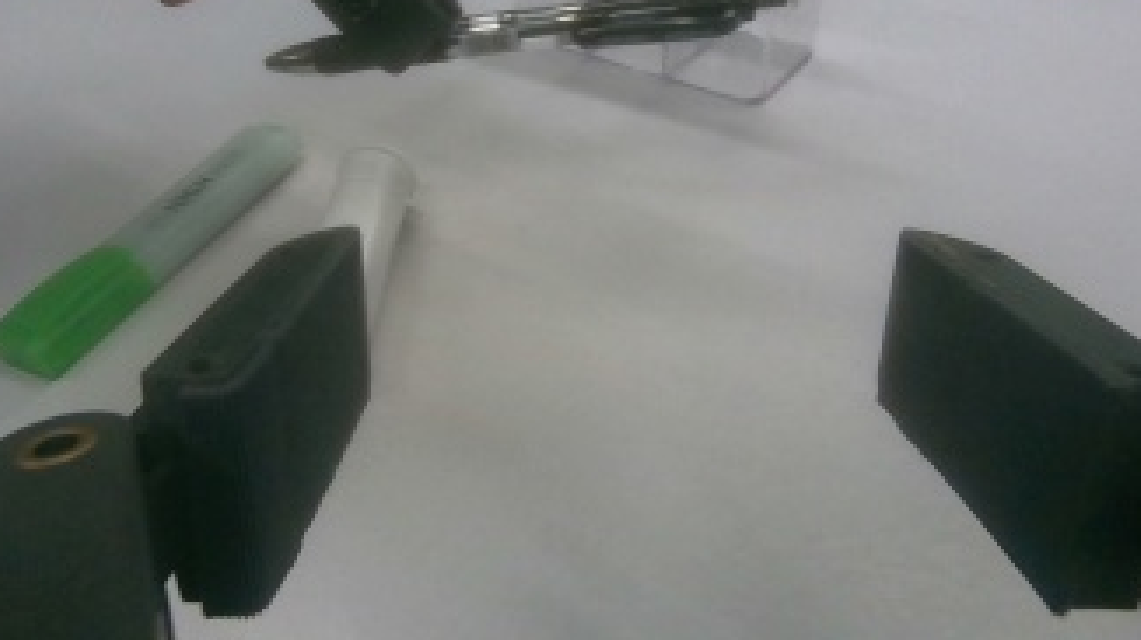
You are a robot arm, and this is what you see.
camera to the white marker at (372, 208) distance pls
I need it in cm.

About 23.2 cm

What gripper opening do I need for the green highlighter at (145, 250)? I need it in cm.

About 2.2 cm

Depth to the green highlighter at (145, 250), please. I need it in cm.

About 23.7 cm

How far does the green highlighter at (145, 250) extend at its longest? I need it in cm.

About 11.7 cm

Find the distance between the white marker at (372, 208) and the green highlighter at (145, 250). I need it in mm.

About 74 mm

